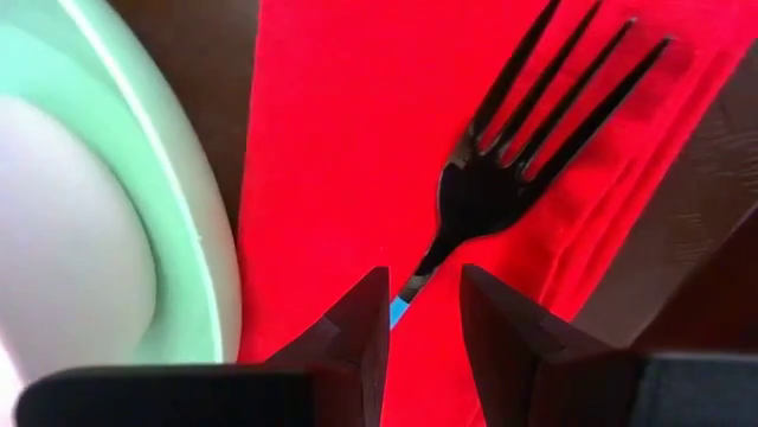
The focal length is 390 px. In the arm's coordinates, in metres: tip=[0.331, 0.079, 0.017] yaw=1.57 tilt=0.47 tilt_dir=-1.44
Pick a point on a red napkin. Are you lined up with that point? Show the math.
Red napkin: at (377, 70)
Where the gripper would land: (440, 256)
Gap right in the picture ≈ -0.023 m
Gap up in the picture ≈ 0.054 m
Picture right, in the arm's axes = (cos(yaw), sin(yaw)) = (cos(1.57), sin(1.57)) = (0.001, 1.000)
Picture up, in the arm's axes = (-sin(yaw), cos(yaw)) = (-1.000, 0.001)
Move = gap right * picture right + gap up * picture up = -0.023 * (0.001, 1.000) + 0.054 * (-1.000, 0.001) = (-0.054, -0.023) m
New position = tip + move = (0.331, 0.079) + (-0.054, -0.023) = (0.277, 0.056) m
Distance to move = sqrt((-0.054)^2 + (-0.023)^2) = 0.059 m
Lined up (within 0.02 m)? 0.059 >= 0.02, so no
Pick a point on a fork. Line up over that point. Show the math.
Fork: at (488, 195)
Where the gripper would land: (440, 256)
Gap right in the picture ≈ 0.012 m
Gap up in the picture ≈ 0.022 m
Picture right, in the arm's axes = (cos(yaw), sin(yaw)) = (cos(1.57), sin(1.57)) = (0.001, 1.000)
Picture up, in the arm's axes = (-sin(yaw), cos(yaw)) = (-1.000, 0.001)
Move = gap right * picture right + gap up * picture up = 0.012 * (0.001, 1.000) + 0.022 * (-1.000, 0.001) = (-0.022, 0.012) m
New position = tip + move = (0.331, 0.079) + (-0.022, 0.012) = (0.309, 0.091) m
Distance to move = sqrt((-0.022)^2 + 0.012^2) = 0.025 m
Already lined up (within 0.02 m)? 0.025 >= 0.02, so no
